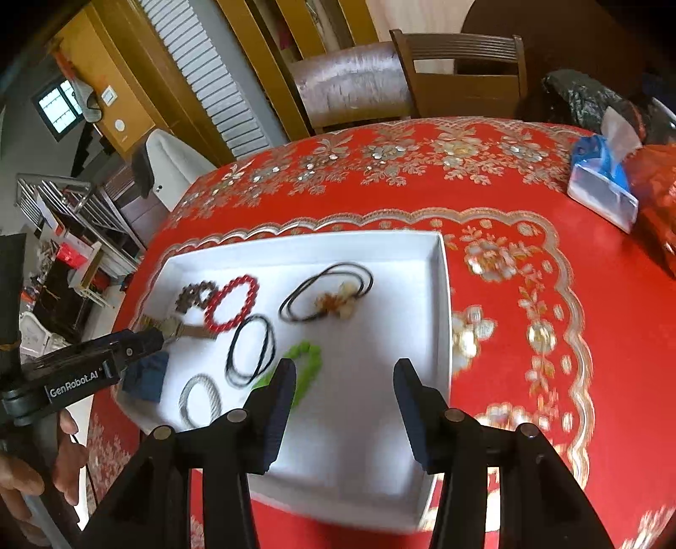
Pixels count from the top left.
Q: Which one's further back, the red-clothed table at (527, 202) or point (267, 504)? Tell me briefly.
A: It would be the red-clothed table at (527, 202).
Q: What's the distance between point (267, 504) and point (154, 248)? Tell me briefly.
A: About 18.8 inches, straight-line.
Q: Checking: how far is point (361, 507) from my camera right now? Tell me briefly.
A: Roughly 5.3 inches from the viewpoint.
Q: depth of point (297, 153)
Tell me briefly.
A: It's 15.8 inches away.
